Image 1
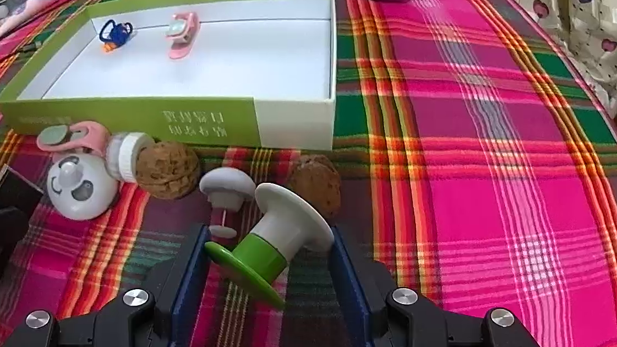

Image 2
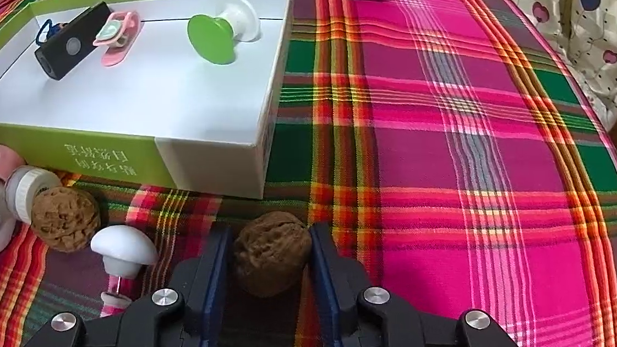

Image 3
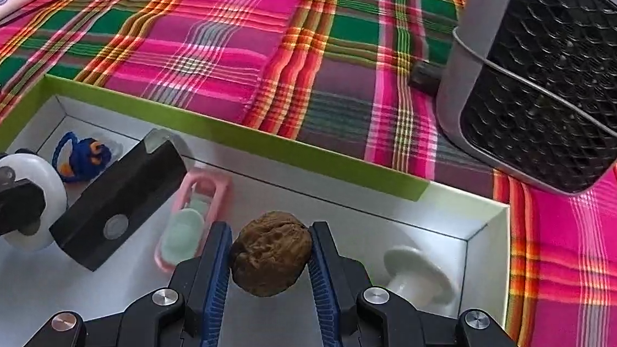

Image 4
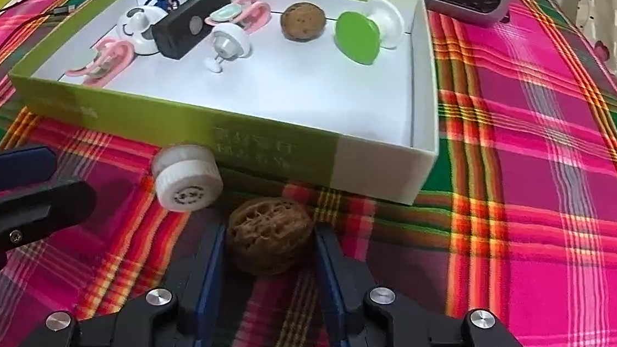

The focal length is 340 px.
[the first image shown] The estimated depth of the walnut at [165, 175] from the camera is 15 cm.
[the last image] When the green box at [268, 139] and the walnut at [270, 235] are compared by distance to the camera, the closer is the walnut.
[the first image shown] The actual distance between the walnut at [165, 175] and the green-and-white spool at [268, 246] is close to 7 cm.
